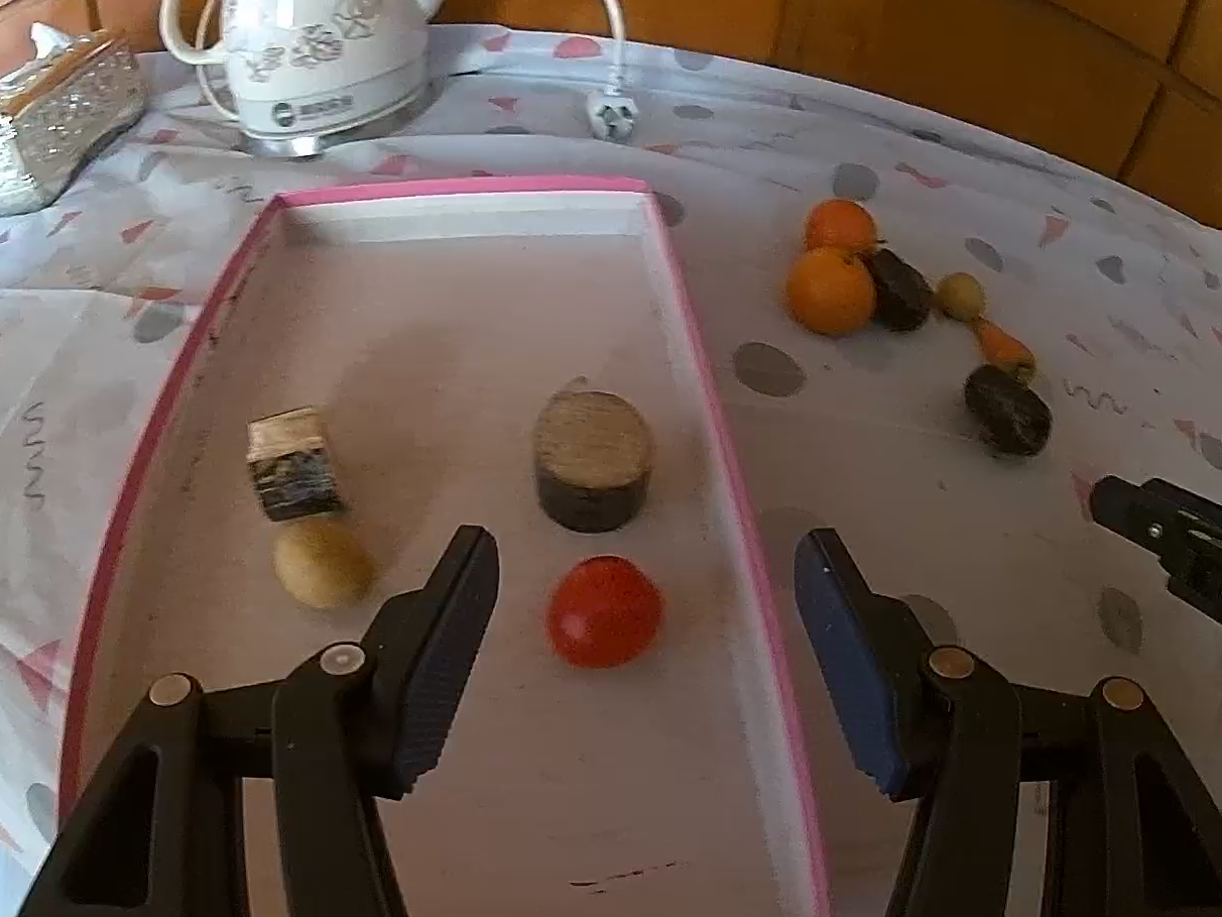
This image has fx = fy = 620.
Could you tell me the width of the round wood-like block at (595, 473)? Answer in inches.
The round wood-like block at (595, 473) has a width of 1.3 inches.
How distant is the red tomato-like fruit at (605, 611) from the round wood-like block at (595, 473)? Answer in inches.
The actual distance between the round wood-like block at (595, 473) and the red tomato-like fruit at (605, 611) is close to 1.6 inches.
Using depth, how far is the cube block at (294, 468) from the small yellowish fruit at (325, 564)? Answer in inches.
The small yellowish fruit at (325, 564) lies at a distance from the cube block at (294, 468) of about 1.2 inches.
